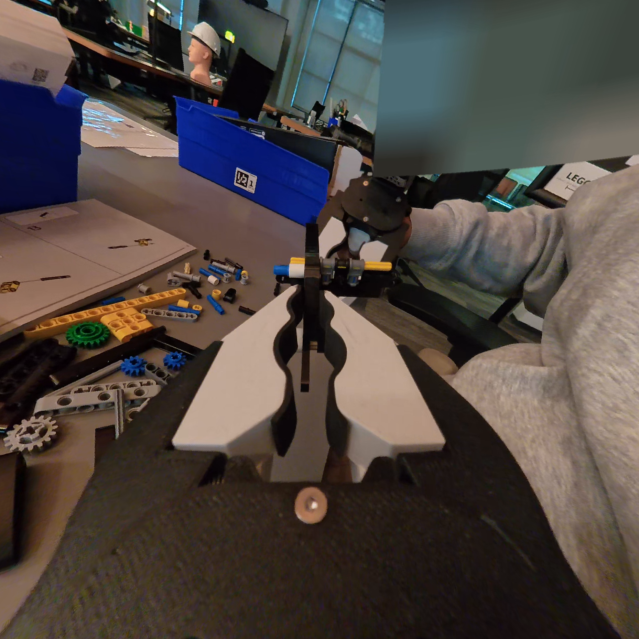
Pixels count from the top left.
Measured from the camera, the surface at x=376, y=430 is 0.07 meters away.
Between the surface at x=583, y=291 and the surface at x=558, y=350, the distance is 0.05 meters.
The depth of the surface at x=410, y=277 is 2.41 meters.
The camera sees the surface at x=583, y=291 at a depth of 0.20 meters.
